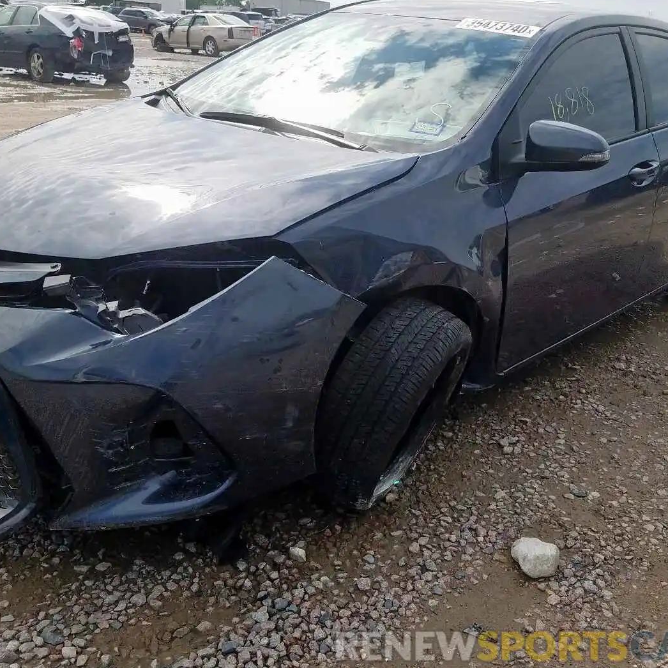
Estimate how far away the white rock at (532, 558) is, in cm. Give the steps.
Edges: (510, 554), (560, 554)
True size ≈ 14.9 cm
Size in the image = 560 - 510 = 50 px
Focal length ≈ 780 px
Depth = focal length · true size / size in the image = 780 · 14.9 / 50 = 232.4 cm
